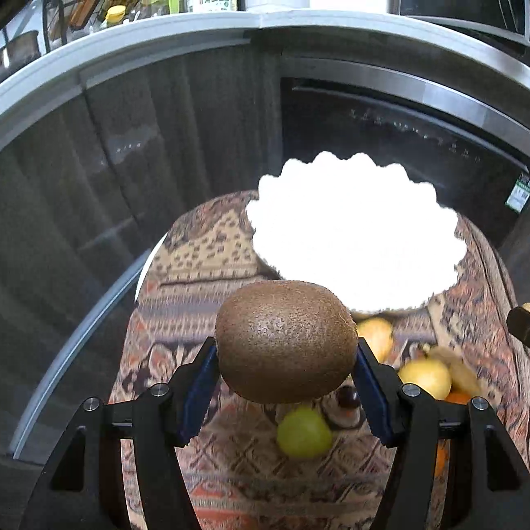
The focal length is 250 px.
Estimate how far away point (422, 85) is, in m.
0.299
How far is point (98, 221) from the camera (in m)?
0.300
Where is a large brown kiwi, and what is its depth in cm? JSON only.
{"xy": [286, 339], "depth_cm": 9.0}
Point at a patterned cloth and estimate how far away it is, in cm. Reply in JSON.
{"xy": [241, 482], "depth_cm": 17.5}
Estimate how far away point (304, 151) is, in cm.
56.3
